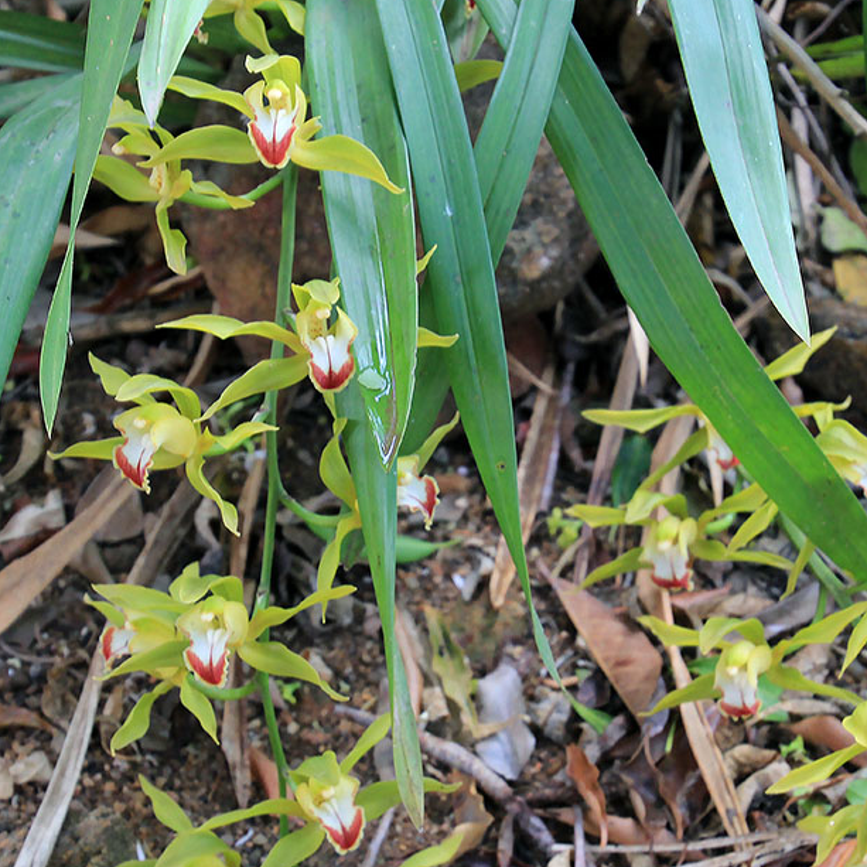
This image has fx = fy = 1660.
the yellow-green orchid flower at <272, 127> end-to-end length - 70 mm
